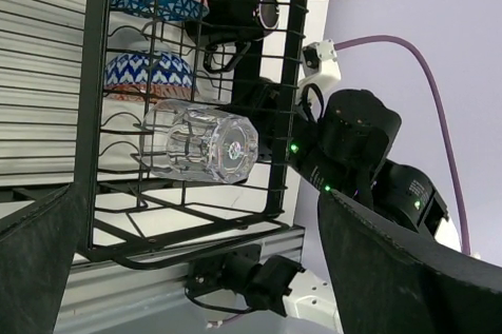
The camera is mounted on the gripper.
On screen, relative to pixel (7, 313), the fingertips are higher.
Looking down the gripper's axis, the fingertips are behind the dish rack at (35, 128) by 216 mm.
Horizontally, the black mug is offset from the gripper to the right.
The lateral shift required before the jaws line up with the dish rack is 194 mm left.
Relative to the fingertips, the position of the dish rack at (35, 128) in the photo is higher.
